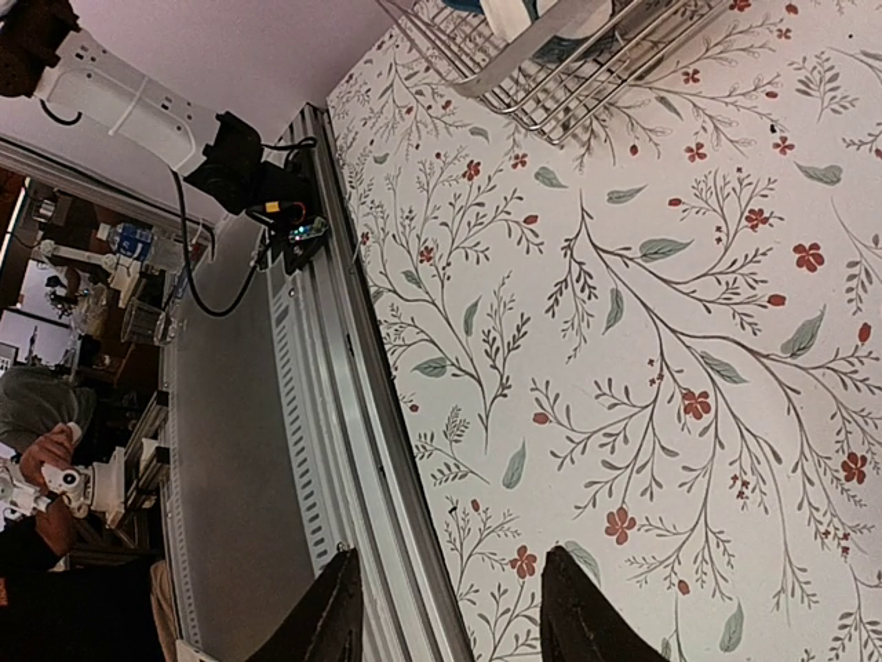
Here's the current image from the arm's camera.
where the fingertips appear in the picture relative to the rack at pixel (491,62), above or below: below
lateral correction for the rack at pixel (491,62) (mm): right 23
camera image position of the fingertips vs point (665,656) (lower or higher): higher
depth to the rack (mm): 205
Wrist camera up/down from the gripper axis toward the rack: up
